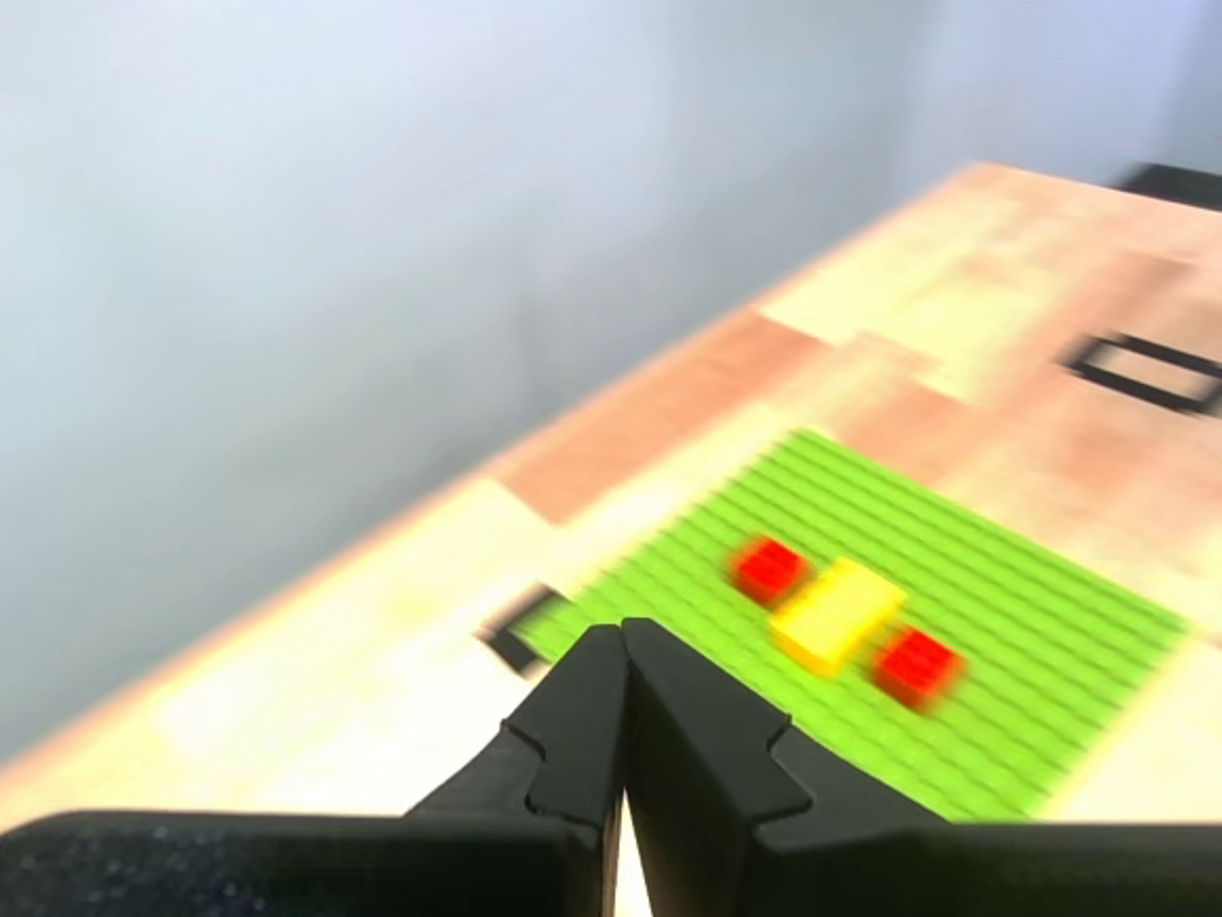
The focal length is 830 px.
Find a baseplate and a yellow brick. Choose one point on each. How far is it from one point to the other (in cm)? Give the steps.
Baseplate: pixel (1060, 644), depth ≈ 42.5 cm
Yellow brick: pixel (826, 622), depth ≈ 43.9 cm
Gap in the image plane ≈ 11.8 cm
Depth gap = 43.9 - 42.5 = 1.4 cm
Total distance = sqrt(gap in the image plane^2 + depth gap^2) = sqrt(11.8^2 + 1.4^2) = 11.9 cm
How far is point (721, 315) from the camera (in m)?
1.532
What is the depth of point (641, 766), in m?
0.089
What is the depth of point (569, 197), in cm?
119.9
